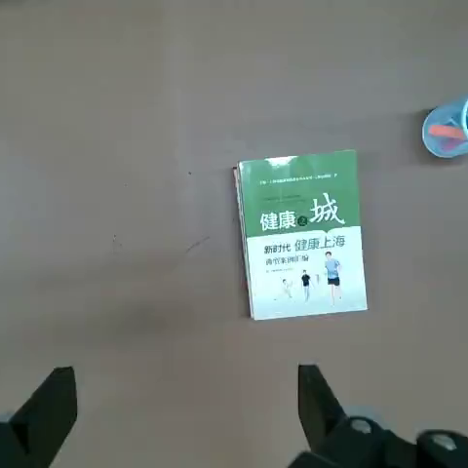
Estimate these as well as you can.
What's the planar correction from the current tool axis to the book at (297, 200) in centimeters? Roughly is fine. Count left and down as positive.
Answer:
(-14, -6)
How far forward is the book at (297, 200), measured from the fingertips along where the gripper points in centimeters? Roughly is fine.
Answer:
41
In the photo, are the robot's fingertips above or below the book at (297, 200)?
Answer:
below
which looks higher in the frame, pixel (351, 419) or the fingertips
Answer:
the fingertips
